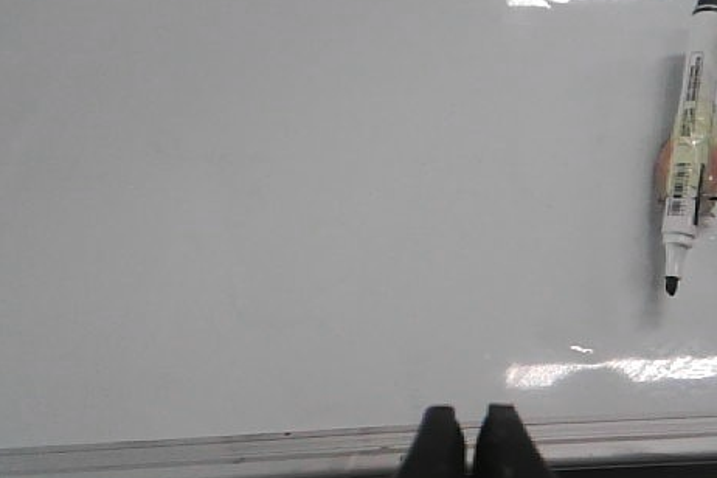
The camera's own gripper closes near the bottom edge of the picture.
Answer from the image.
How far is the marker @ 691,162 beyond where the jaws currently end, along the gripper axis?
Approximately 226 mm.
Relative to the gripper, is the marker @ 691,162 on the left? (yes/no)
No.
